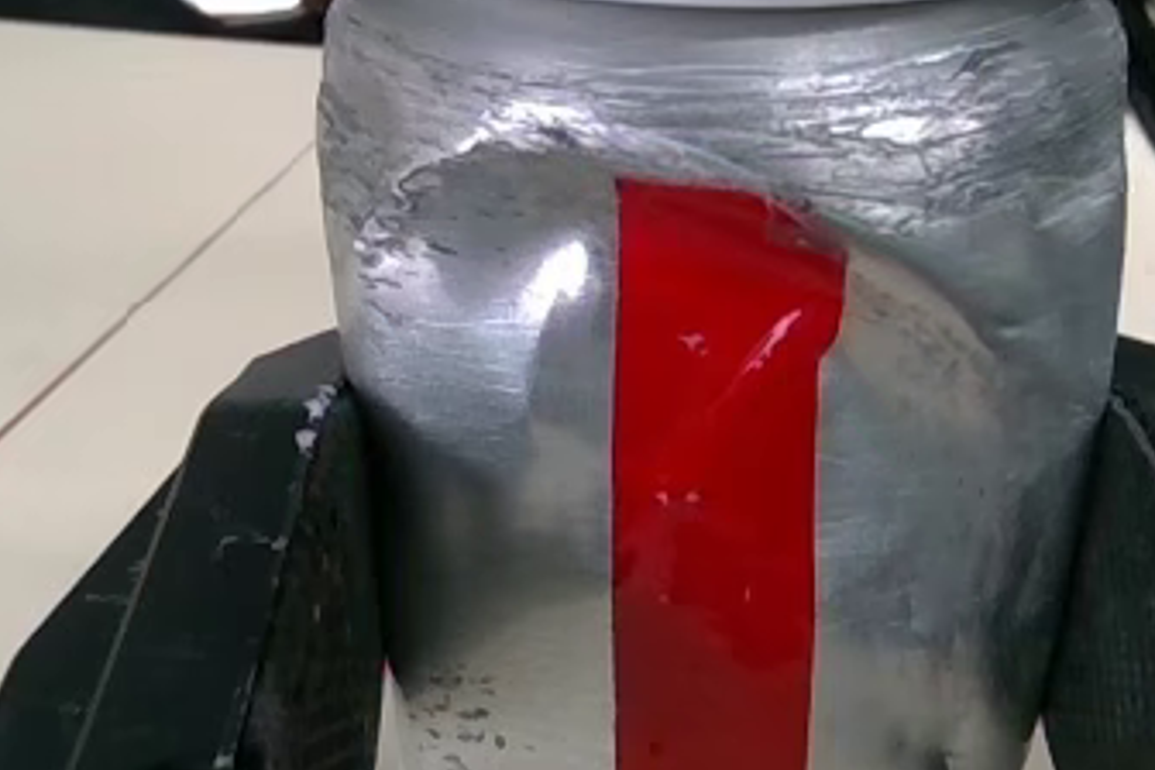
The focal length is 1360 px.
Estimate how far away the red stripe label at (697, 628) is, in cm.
7.5
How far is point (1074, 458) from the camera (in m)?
0.078
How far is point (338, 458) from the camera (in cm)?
8.0
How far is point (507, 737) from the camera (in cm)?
8.3
